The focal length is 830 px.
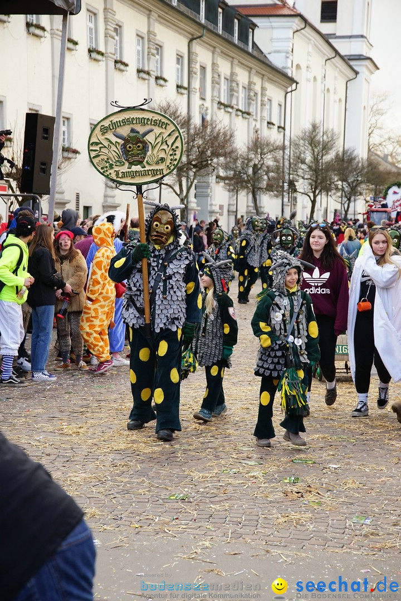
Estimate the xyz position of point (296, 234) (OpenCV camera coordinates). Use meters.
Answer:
(1.82, -1.25, 15.83)

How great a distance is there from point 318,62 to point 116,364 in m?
54.9

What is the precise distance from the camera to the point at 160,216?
23.3 feet

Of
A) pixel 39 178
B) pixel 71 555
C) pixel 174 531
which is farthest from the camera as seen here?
pixel 39 178

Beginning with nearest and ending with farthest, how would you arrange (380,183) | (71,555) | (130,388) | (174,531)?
(71,555) < (174,531) < (130,388) < (380,183)

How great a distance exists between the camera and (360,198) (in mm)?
71000

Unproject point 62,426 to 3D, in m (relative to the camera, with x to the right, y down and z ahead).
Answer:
(-1.24, 1.13, 7.47)

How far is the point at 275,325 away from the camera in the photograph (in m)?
6.78

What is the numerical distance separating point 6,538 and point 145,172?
5.99m

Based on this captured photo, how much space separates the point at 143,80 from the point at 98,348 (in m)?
22.8

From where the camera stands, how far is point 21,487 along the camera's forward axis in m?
1.87

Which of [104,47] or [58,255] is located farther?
[104,47]

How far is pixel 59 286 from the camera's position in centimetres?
995

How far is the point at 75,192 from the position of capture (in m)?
26.2

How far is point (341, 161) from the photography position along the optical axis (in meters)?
53.6

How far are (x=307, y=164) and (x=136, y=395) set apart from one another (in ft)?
143

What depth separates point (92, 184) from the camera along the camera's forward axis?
2750 cm

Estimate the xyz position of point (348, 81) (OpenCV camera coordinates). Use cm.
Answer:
(1338, -1976, 7512)

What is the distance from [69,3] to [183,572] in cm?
1097

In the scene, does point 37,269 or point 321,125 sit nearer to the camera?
point 37,269

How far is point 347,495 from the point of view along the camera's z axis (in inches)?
219

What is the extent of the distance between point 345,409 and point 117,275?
9.44 ft

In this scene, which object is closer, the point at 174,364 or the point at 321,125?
the point at 174,364
